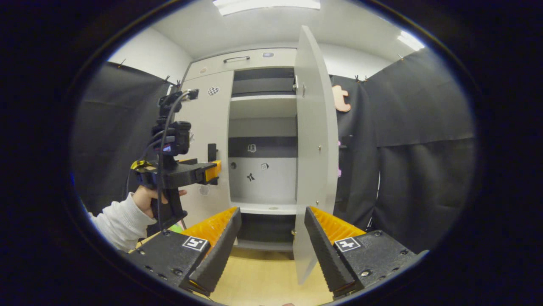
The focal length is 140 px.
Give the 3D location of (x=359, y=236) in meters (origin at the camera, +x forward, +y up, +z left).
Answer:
(0.066, -0.065, -0.062)

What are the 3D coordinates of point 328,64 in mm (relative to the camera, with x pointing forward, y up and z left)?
(953, 1015, -546)

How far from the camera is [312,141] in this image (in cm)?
24.9

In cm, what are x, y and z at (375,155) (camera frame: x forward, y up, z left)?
(87.7, 0.9, -84.0)

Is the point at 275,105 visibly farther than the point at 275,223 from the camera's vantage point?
No

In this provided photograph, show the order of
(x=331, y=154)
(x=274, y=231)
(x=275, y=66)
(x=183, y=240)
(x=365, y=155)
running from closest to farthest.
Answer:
(x=183, y=240), (x=331, y=154), (x=275, y=66), (x=274, y=231), (x=365, y=155)

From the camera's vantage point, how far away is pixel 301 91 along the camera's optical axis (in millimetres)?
330

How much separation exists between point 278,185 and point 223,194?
364mm

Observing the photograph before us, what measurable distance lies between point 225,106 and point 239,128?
0.30 metres

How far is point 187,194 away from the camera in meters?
0.44

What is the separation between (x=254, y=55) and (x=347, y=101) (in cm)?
85.8

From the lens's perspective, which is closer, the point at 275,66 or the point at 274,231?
the point at 275,66

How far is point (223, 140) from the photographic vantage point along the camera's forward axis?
1.397 feet

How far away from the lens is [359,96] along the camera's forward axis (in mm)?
909

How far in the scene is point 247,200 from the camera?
0.66m

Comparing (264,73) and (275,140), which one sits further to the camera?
(275,140)

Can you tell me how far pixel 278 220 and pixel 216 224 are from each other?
0.64 meters

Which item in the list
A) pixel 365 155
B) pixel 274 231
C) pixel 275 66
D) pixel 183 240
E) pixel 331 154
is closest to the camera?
pixel 183 240

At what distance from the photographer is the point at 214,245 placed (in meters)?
0.07

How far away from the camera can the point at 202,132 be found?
0.43 m

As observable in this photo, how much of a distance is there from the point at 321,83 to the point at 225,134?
348 mm

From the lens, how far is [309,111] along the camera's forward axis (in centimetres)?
25.8

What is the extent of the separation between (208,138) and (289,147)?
0.42 metres
